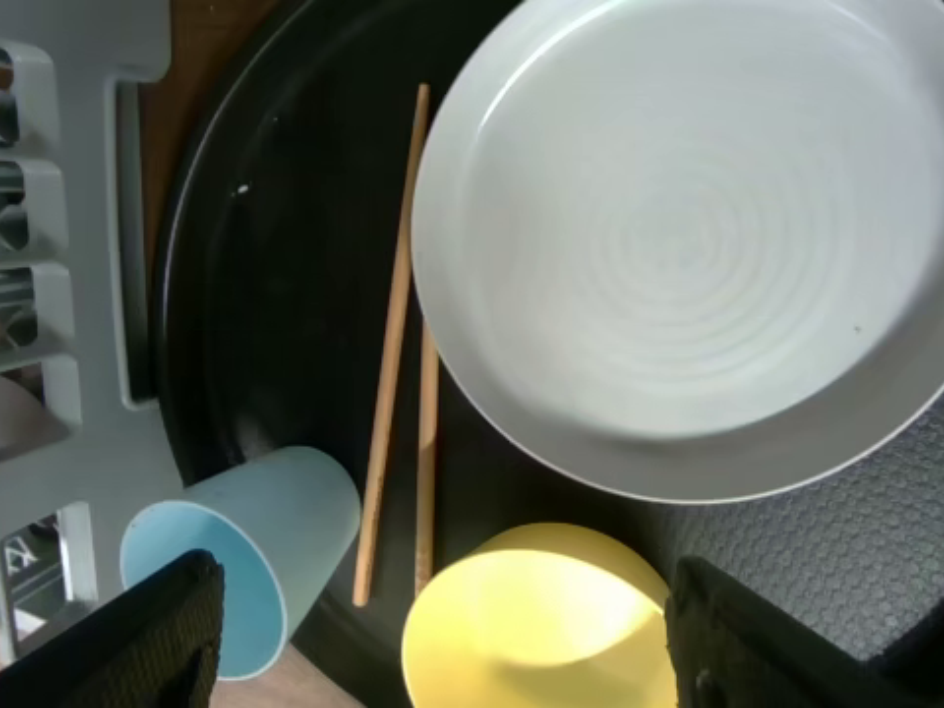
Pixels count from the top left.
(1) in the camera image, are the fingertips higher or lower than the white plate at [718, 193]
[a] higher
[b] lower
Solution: b
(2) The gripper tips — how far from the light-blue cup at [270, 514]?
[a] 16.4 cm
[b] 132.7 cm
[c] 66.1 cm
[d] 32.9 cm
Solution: a
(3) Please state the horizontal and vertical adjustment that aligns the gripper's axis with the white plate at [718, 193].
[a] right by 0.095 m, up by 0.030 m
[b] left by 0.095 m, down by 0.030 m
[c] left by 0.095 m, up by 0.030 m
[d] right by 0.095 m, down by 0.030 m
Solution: a
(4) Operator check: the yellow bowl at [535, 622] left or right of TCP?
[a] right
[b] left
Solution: a
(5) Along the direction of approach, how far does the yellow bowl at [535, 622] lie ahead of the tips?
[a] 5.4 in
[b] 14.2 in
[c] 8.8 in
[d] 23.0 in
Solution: a
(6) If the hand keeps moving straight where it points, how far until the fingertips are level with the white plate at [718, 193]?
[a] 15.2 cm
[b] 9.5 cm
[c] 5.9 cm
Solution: a
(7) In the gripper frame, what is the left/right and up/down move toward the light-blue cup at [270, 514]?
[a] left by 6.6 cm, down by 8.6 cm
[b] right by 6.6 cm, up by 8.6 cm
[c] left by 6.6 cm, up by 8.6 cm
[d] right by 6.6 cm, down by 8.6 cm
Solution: a
